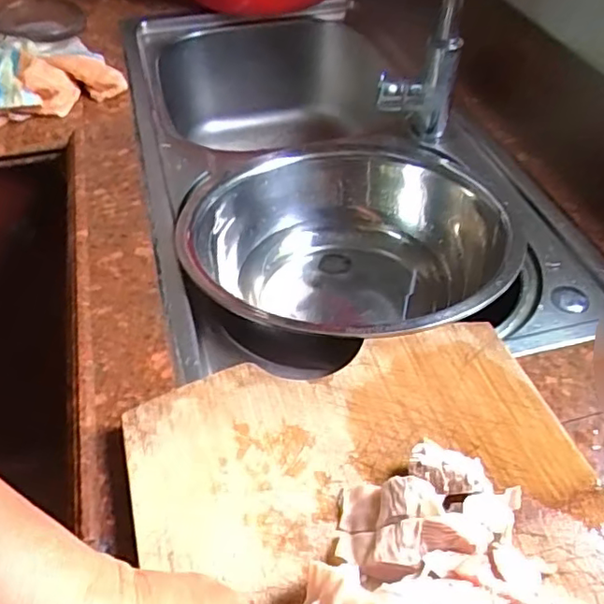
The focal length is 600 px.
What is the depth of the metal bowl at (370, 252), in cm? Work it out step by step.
Edges: (175, 241), (525, 241)
Actual span ≈ 37.1 cm
Span in the image = 525 - 175 = 350 px
Distance from the camera = focal length × actual span / span in the image = 600 × 37.1 / 350 = 63.6 cm
